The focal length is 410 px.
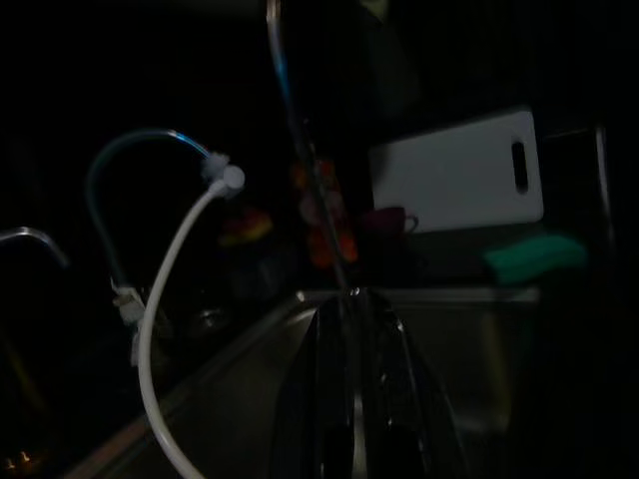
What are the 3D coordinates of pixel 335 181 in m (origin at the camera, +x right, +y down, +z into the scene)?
(0.021, -0.101, 0.708)

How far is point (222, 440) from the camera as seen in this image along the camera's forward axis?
0.486m

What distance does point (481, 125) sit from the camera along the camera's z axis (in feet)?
2.298

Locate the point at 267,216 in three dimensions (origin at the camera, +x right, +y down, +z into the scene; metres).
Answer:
(-0.094, -0.037, 0.665)

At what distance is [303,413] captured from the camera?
69mm

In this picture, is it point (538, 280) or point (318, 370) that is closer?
point (318, 370)

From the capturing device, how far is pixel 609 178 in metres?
0.640

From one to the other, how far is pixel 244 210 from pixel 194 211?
24.2 cm

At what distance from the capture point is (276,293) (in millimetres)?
667

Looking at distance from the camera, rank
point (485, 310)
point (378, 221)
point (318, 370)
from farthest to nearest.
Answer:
1. point (378, 221)
2. point (485, 310)
3. point (318, 370)

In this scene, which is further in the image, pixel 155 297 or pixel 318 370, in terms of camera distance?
pixel 155 297

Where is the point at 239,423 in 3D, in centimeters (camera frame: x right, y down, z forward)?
(-10.8, 23.5, 51.0)

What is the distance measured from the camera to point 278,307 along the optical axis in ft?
2.054

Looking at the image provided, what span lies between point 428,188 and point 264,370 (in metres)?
0.450

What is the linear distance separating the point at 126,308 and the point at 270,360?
0.676 ft

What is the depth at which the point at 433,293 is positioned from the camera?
56.5 centimetres

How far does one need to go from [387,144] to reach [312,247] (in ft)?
0.864

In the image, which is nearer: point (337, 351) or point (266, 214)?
point (337, 351)

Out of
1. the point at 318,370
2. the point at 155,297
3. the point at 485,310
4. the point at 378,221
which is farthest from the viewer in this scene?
the point at 378,221

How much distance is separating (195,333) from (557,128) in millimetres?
653

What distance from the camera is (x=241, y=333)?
566 millimetres

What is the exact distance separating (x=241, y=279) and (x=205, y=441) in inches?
10.23

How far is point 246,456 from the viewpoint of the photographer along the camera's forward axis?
1.668 ft
